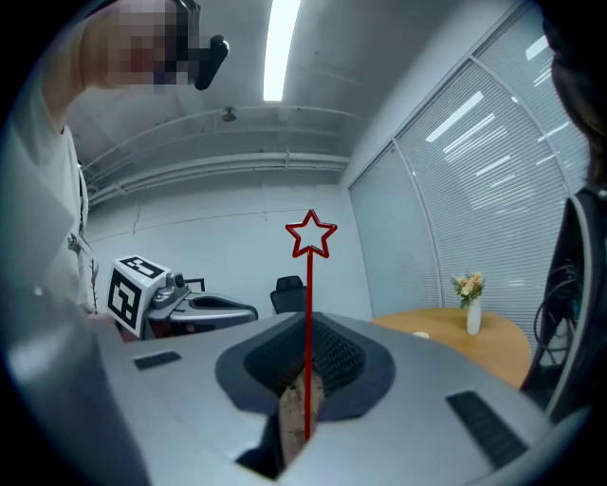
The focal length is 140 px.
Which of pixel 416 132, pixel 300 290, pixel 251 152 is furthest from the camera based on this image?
pixel 251 152

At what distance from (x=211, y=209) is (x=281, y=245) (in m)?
1.31

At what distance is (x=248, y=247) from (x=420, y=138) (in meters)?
2.42

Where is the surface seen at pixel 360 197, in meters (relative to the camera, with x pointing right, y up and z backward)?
(0.812, 0.637, -1.999)

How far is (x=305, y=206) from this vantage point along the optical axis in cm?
234.6

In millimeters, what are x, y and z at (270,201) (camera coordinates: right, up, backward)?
(-577, 644, -2269)

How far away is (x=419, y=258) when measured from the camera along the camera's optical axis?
46.07 inches

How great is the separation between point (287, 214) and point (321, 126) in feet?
5.82

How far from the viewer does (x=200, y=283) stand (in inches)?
55.84

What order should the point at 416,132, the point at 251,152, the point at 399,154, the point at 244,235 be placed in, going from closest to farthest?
1. the point at 416,132
2. the point at 399,154
3. the point at 244,235
4. the point at 251,152

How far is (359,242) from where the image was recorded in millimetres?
2219

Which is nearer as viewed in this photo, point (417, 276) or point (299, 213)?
point (417, 276)

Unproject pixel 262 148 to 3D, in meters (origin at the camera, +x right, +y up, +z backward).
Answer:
(-0.775, 1.639, -2.230)

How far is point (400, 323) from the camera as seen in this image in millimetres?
840

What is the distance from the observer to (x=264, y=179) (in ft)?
7.73

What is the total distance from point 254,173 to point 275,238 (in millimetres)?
1293

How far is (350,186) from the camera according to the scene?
7.195 ft

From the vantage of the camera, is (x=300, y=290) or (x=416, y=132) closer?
(x=416, y=132)

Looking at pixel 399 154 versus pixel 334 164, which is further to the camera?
pixel 334 164

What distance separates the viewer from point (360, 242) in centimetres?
213.4

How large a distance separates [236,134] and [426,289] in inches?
146.91

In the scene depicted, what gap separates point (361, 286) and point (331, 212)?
51.27 inches

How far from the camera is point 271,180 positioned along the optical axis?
7.790 feet
